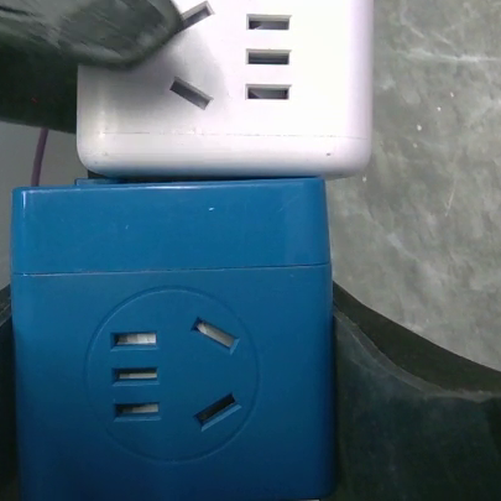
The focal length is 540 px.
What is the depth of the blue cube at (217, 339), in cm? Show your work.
Actual size ≈ 5.6 cm
Endpoints: (17, 343), (331, 338)
Apparent size = sqrt((331 - 17)^2 + (343 - 338)^2) = 314 px
Depth = focal length * actual size / apparent size = 540 * 5.6 / 314 = 9.6 cm
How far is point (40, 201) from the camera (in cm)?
9.6
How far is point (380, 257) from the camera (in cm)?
32.9
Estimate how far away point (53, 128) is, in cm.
17.4
